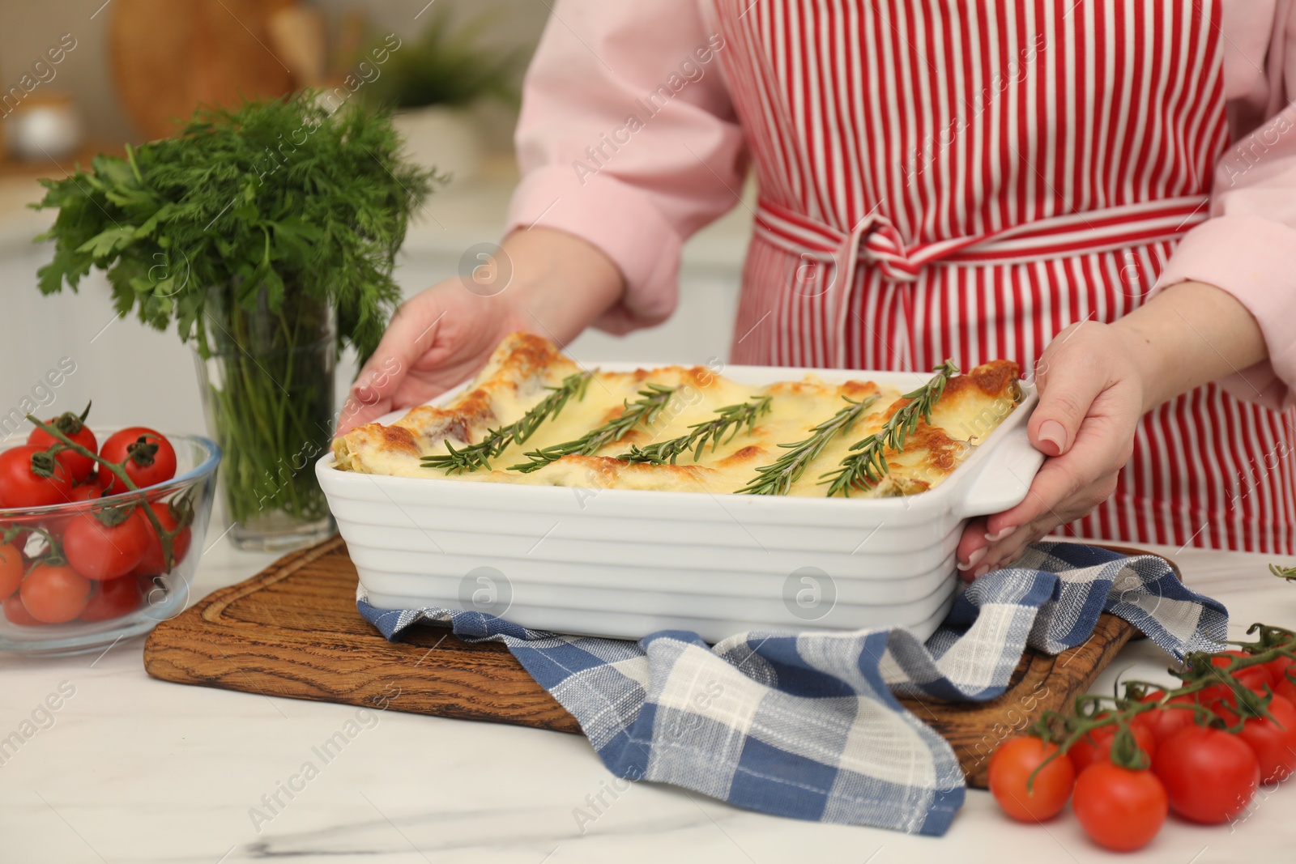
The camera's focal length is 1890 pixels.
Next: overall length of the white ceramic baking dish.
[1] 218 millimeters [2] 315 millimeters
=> 2
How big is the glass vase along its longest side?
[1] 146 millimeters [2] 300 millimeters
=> 1
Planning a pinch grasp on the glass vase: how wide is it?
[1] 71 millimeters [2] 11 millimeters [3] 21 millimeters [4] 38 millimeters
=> 1
